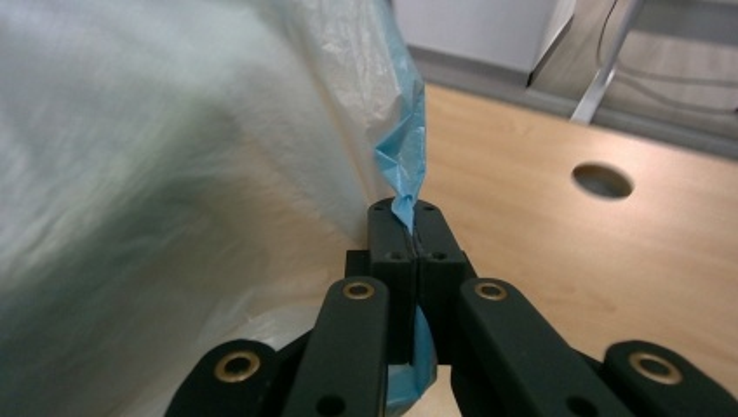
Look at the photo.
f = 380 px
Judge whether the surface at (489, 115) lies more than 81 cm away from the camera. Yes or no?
No

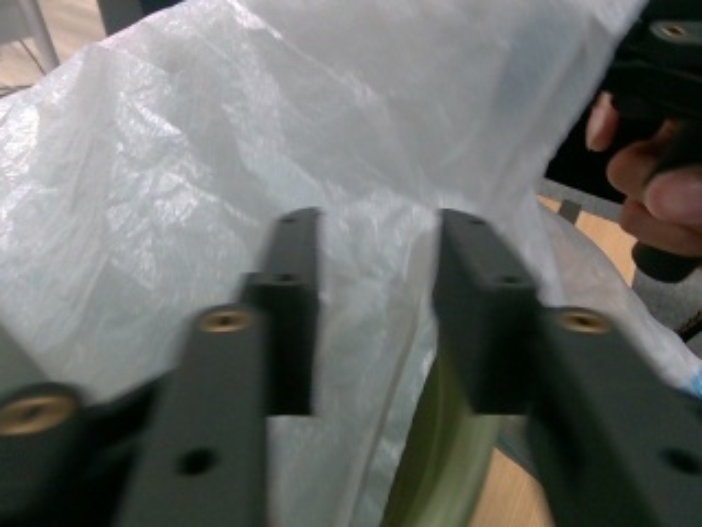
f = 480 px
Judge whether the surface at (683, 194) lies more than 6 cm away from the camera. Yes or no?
Yes

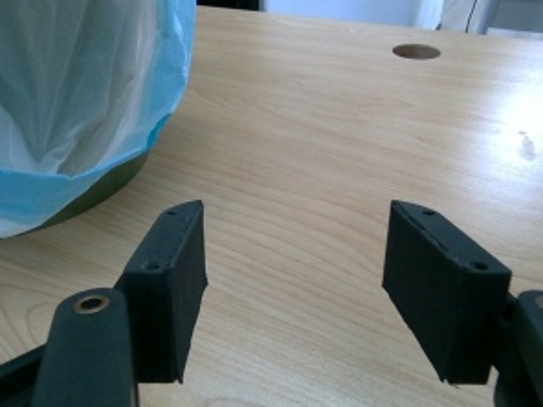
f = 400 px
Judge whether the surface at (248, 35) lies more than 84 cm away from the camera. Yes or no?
No

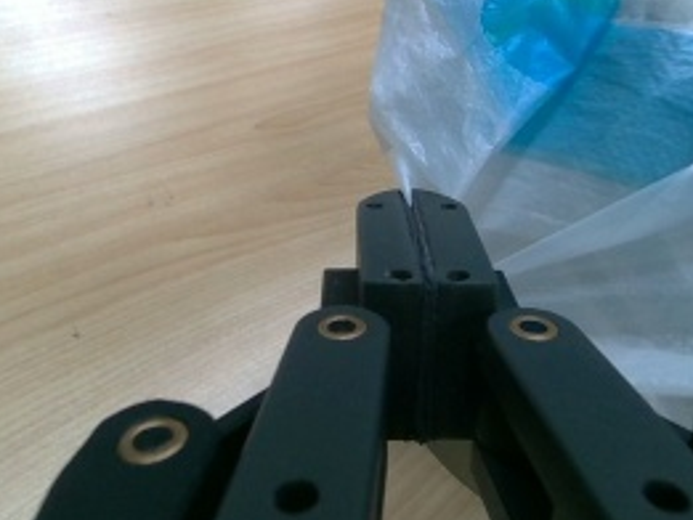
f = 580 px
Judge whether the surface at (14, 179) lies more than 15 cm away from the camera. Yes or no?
Yes

